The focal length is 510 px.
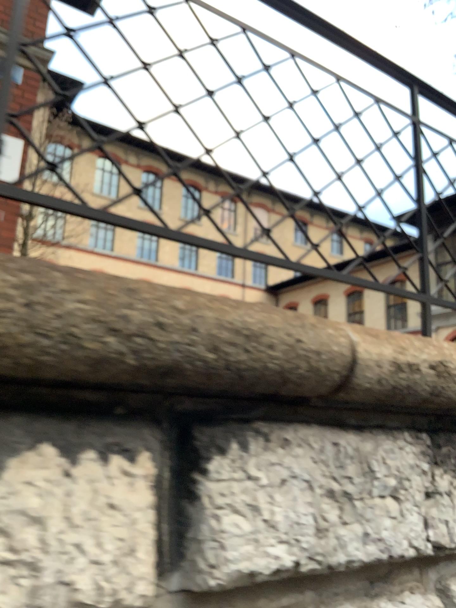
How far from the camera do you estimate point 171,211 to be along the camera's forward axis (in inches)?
48.0

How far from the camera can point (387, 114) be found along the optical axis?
1.77m

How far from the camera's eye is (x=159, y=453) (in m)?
1.05

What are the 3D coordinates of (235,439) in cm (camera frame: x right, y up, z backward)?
(2, -30, -109)

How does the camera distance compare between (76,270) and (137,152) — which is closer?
(76,270)

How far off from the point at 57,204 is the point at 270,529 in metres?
0.83

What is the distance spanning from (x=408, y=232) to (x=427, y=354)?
580 millimetres

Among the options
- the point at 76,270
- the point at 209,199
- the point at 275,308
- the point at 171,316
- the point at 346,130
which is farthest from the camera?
the point at 346,130

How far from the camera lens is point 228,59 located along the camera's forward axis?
4.64ft

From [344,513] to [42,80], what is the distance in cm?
119

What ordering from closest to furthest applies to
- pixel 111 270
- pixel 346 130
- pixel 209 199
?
pixel 111 270
pixel 209 199
pixel 346 130

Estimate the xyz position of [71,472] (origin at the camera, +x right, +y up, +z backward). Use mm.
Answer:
(-269, -303, -889)

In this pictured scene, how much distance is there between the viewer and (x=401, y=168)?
5.84 ft

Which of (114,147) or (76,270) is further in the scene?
(114,147)

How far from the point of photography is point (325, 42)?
67.0 inches

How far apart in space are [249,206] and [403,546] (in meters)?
0.93

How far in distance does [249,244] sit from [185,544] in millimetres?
709

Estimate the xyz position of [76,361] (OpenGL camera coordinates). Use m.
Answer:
(-0.25, -0.11, -0.86)

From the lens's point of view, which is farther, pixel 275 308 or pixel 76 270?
pixel 275 308

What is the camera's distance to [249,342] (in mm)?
1021

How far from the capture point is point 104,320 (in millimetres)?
867

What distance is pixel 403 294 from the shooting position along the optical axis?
163 cm

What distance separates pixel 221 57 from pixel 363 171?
0.59 meters
